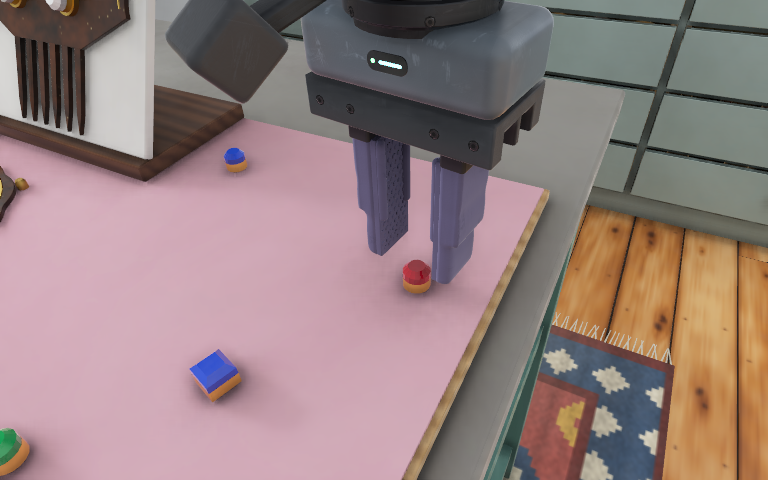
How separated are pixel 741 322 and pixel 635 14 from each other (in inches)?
33.26

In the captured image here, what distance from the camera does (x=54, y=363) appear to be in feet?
0.892

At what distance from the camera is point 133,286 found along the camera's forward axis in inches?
12.40

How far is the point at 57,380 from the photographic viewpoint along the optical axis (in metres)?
0.263

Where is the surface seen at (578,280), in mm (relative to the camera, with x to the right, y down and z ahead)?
(564, 117, 1448)

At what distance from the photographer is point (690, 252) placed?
1.517 m

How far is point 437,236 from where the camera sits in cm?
24.9

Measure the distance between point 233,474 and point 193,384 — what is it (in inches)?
2.23

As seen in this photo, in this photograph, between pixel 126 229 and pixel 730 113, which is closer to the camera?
pixel 126 229

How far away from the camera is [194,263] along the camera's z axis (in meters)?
0.329

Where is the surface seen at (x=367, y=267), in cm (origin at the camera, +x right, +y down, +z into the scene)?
(-1.1, 1.8, 31.9)

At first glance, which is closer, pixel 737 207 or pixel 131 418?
pixel 131 418

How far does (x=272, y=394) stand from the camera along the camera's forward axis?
0.251 m

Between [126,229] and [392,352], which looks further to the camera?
[126,229]

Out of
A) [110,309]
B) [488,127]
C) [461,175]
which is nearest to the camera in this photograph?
[488,127]

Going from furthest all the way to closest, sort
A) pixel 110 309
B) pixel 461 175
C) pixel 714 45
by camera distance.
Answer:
pixel 714 45 > pixel 110 309 > pixel 461 175

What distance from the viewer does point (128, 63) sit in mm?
385

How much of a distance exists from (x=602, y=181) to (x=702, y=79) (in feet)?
1.294

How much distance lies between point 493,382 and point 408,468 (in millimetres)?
69

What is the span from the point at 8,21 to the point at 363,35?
412 millimetres

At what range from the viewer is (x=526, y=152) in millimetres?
440

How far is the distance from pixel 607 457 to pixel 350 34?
1.121m

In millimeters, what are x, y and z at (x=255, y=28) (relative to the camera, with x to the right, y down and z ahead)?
(-36, -60, 140)
